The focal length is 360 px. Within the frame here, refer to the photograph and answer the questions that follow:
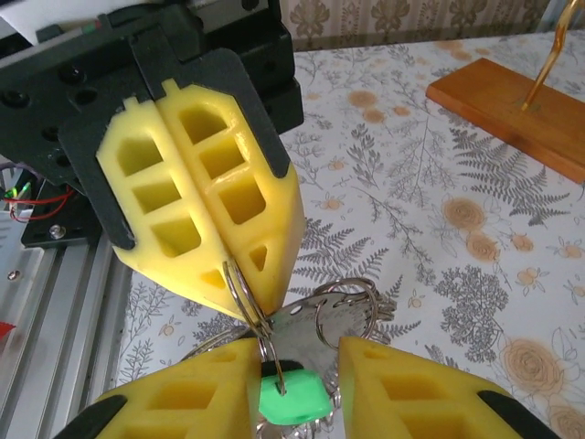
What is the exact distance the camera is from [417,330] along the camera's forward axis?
0.925 ft

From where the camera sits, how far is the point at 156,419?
0.058m

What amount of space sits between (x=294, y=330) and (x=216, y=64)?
3.04 inches

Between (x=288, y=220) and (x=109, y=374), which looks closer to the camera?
(x=288, y=220)

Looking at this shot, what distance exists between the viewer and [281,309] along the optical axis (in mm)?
99

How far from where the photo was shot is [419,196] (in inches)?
14.59

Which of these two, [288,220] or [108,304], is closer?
[288,220]

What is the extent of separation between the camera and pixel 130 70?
101mm

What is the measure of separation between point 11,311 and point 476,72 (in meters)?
0.593

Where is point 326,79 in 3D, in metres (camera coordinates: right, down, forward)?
(0.046, -0.203, 0.515)

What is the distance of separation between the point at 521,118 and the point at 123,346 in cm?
48.3

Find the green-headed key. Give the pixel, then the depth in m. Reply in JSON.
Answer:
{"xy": [293, 395], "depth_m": 0.100}

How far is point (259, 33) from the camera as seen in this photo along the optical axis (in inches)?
5.06

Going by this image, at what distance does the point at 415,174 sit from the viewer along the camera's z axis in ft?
1.283

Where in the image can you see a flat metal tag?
(352, 311)

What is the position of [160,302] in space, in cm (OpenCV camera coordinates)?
(-11.4, 7.0, 30.1)

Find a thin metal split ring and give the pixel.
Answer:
[239, 282]

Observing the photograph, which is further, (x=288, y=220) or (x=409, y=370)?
(x=288, y=220)

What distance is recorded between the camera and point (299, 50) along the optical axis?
64.8 cm

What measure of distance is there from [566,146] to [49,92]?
0.469m
